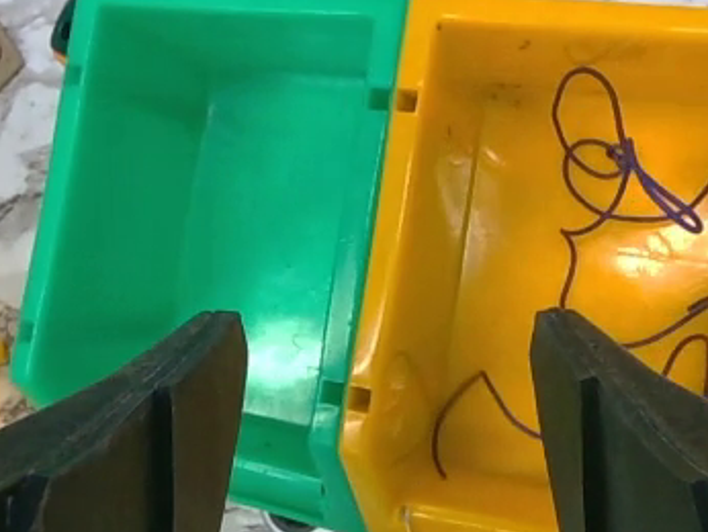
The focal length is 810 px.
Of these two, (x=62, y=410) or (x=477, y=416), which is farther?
(x=477, y=416)

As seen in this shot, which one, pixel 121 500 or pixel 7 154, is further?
pixel 7 154

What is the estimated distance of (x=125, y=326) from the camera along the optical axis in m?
0.308

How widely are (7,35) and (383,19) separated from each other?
0.238m

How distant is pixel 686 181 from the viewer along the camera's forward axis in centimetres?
27.7

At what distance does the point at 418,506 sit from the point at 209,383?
15.6cm

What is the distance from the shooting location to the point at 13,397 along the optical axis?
382 mm

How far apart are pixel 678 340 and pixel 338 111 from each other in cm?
15.8

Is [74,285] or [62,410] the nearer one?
[62,410]

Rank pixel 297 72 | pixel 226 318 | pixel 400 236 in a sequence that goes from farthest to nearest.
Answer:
pixel 297 72 > pixel 400 236 > pixel 226 318

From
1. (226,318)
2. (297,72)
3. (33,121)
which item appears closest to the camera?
(226,318)

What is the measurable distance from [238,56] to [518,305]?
0.143 meters

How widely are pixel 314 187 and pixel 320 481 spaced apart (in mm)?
117

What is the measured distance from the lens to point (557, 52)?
241 mm

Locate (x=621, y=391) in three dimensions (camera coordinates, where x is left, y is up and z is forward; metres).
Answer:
(-0.033, -0.016, 0.098)

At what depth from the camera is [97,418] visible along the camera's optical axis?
0.096 m

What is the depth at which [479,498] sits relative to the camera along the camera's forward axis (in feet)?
0.893

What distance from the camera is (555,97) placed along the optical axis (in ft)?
0.947

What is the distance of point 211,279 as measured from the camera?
0.344 metres

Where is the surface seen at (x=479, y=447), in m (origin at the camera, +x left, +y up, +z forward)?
(-0.047, -0.067, 0.299)

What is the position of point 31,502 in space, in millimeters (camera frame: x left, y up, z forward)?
(27, -20, 72)

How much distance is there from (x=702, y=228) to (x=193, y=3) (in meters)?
0.191

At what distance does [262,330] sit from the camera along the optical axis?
0.334 meters
